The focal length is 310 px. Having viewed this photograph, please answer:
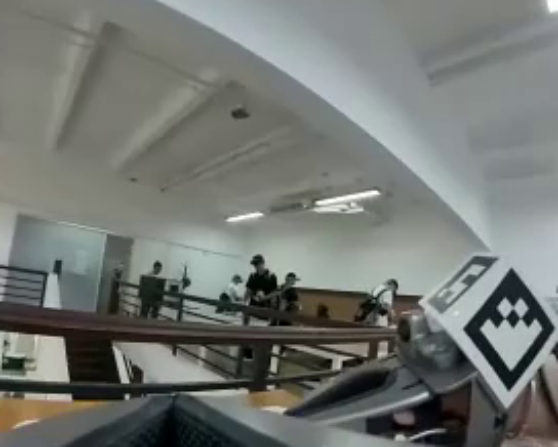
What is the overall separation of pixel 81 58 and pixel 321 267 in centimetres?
543.0

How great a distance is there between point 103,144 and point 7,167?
78.93 inches

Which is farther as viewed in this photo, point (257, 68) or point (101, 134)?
point (101, 134)

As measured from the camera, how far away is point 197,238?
6.334 meters

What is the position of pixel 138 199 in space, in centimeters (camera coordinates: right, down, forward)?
(-296.9, -55.5, 617.7)

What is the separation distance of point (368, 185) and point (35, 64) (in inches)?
220.52

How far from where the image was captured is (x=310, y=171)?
5.669m

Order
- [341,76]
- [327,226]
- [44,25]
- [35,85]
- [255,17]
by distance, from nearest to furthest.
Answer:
1. [255,17]
2. [341,76]
3. [44,25]
4. [35,85]
5. [327,226]

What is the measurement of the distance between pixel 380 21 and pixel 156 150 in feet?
13.330

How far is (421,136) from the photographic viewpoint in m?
2.809

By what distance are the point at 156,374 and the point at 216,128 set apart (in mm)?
3859

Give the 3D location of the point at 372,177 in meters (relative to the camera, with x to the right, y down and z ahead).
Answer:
(1.630, -0.796, 5.626)

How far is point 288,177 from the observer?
5954 millimetres

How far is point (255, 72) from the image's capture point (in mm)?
1437

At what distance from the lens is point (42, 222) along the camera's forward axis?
487.4 cm

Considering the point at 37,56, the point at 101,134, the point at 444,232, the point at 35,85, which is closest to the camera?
the point at 37,56

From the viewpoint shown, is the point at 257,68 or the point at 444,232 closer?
the point at 257,68

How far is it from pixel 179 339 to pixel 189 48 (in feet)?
3.968

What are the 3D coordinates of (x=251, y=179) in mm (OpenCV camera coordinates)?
(-517, -863, 6099)

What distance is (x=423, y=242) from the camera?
574.2 cm

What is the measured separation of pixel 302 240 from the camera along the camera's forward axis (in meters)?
6.606

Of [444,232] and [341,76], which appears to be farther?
[444,232]

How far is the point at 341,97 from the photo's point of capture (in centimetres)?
180.8
